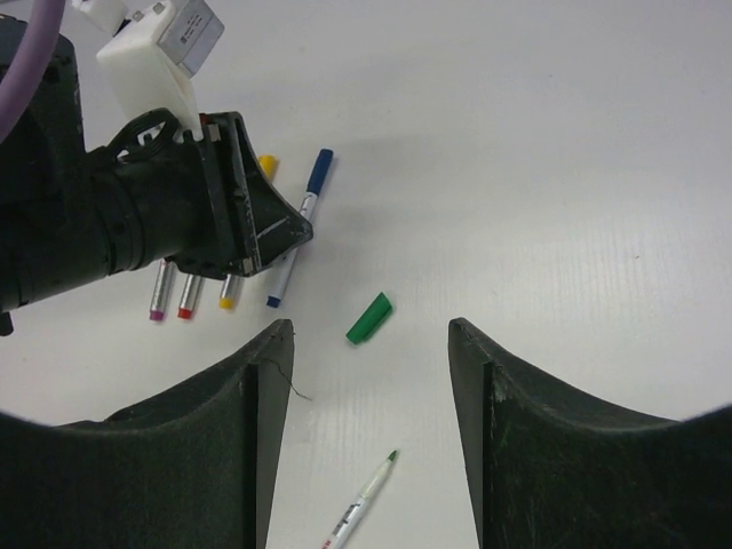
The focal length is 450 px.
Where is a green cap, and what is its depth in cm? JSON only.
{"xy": [380, 309], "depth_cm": 32.5}
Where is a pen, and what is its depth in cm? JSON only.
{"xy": [351, 517], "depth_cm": 28.9}
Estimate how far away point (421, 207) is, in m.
0.35
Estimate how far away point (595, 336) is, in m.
0.29
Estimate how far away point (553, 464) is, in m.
0.06
